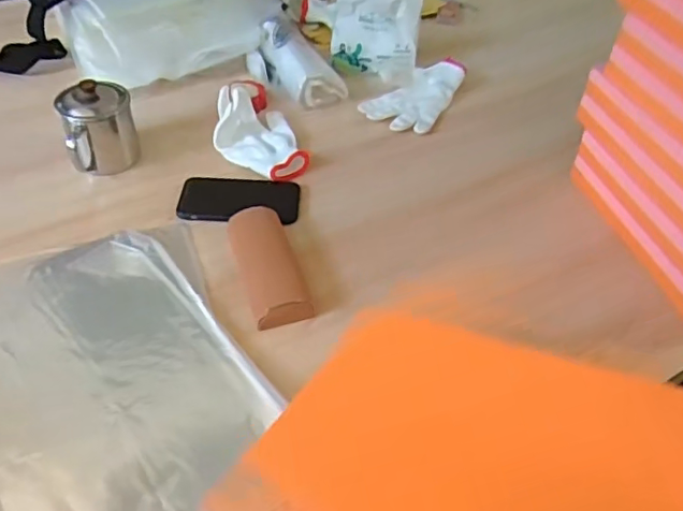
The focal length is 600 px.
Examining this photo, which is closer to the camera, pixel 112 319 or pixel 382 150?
pixel 112 319

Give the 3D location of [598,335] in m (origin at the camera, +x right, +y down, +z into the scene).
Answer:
(0.338, 0.105, 0.786)

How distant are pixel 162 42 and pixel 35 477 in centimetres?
73.5

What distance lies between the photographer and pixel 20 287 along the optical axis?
26.16 inches

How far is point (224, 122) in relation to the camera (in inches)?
33.87

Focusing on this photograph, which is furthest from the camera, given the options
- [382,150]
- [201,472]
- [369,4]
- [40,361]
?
[369,4]

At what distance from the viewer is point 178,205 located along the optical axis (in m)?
0.78

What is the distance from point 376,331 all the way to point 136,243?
13.84 inches

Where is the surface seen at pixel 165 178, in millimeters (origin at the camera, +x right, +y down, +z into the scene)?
(-240, -105, 817)

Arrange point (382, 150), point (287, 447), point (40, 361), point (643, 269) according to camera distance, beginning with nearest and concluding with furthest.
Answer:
1. point (287, 447)
2. point (40, 361)
3. point (643, 269)
4. point (382, 150)

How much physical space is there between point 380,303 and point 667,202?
0.39 m

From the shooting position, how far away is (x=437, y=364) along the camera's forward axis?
1.519 ft

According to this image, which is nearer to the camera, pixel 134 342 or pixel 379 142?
pixel 134 342

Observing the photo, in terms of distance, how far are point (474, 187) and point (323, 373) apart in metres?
0.45

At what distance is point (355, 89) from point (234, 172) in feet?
1.03

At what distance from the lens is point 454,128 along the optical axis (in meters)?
0.96

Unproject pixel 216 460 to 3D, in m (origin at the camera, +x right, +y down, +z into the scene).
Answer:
(-0.111, 0.181, 0.529)

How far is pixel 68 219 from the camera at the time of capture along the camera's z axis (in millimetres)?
780

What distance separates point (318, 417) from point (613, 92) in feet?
2.03

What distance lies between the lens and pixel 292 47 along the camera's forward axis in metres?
1.00

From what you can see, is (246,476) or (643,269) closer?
(246,476)

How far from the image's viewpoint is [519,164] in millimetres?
901

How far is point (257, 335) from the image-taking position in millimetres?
640
